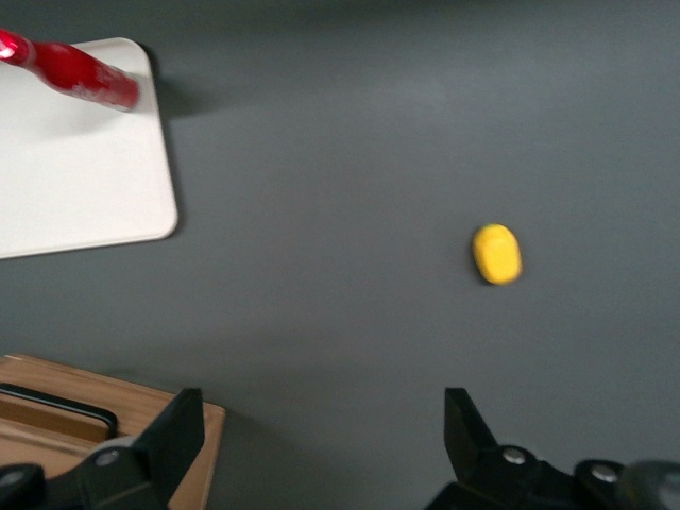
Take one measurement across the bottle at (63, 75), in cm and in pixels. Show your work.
Real size ≈ 4.9 cm
Edge pixels: (56, 90), (77, 49)
Apparent size = √((77 - 56)² + (90 - 49)²) = 46 px
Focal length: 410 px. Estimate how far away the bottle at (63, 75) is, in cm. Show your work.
Distance from the camera = focal length · real size / apparent size = 410 · 4.9 / 46 = 43.7 cm
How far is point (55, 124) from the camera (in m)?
0.557
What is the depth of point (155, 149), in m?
0.559
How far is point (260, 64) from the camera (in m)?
0.539
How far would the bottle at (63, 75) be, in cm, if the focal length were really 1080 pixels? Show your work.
Distance from the camera = focal length · real size / apparent size = 1080 · 4.9 / 46 = 115.0 cm
